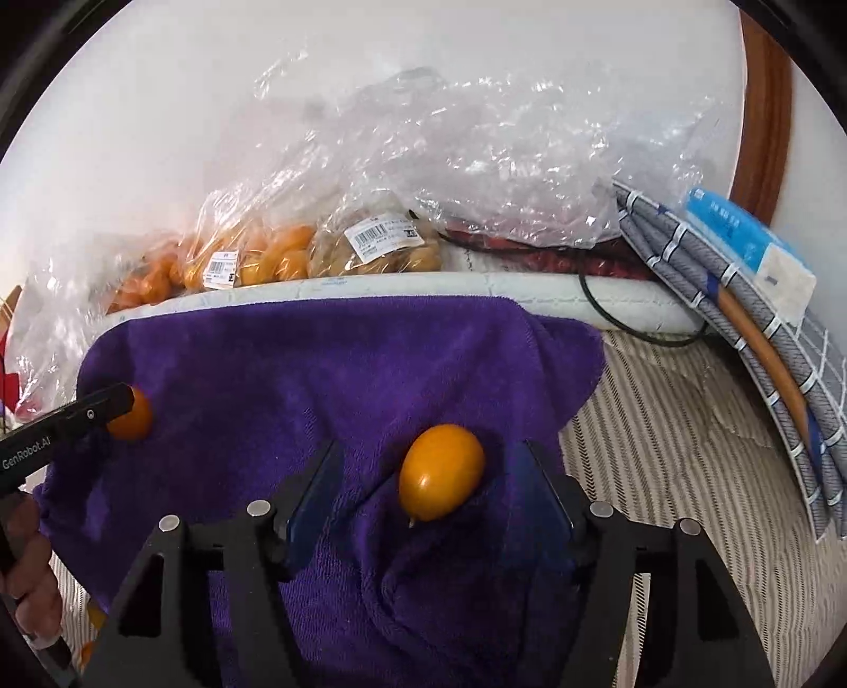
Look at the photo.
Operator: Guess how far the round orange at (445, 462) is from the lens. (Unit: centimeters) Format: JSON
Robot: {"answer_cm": 12}
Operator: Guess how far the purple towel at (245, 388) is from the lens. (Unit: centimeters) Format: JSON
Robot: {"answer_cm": 18}
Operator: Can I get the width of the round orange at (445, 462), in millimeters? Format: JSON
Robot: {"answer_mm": 41}
